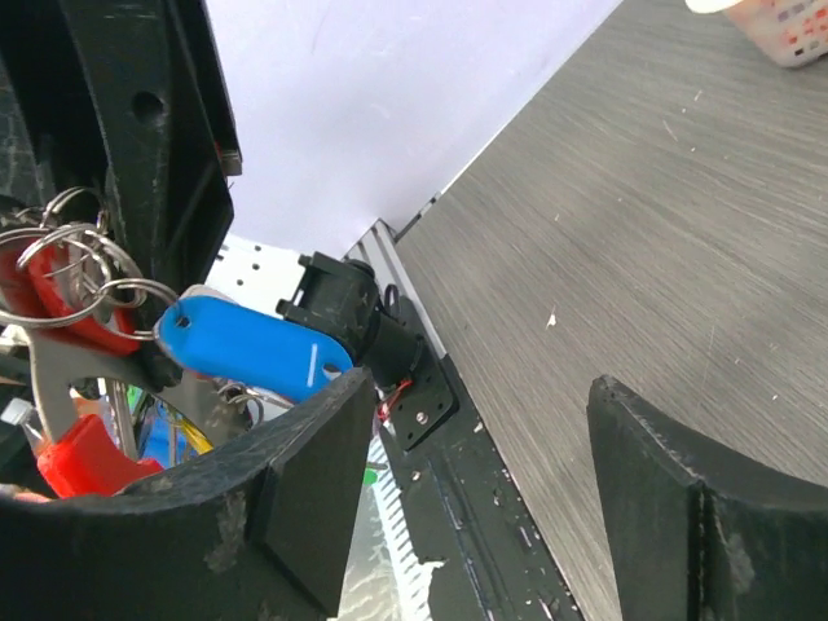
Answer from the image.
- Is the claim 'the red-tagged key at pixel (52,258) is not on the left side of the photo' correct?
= no
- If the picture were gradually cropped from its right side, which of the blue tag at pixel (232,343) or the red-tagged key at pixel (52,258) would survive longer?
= the red-tagged key
